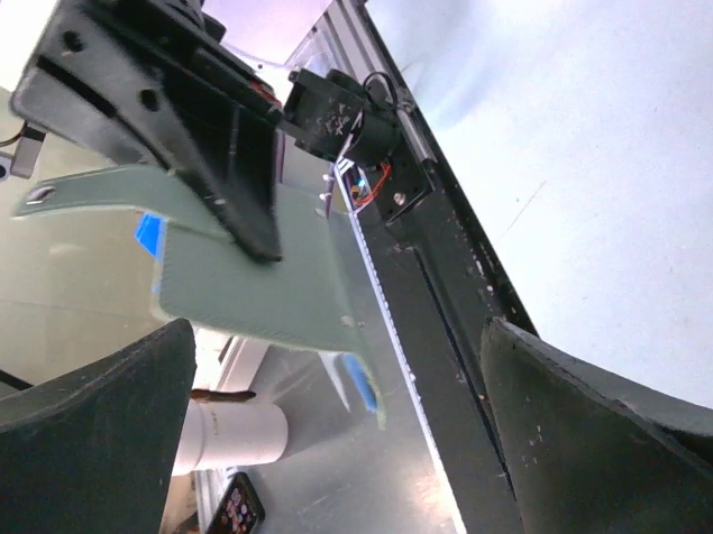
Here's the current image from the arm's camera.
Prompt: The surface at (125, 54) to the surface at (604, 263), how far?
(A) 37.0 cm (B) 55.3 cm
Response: A

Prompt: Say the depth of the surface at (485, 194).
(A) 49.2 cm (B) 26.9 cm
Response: A

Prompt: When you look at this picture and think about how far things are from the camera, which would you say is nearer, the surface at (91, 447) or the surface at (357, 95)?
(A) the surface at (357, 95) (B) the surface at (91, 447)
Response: B

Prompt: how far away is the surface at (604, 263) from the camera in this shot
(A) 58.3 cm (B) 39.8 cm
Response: B

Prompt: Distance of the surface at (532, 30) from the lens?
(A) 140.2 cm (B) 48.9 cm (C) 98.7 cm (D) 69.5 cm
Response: B

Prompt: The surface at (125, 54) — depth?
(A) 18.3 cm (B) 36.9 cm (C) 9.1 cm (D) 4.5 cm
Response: A

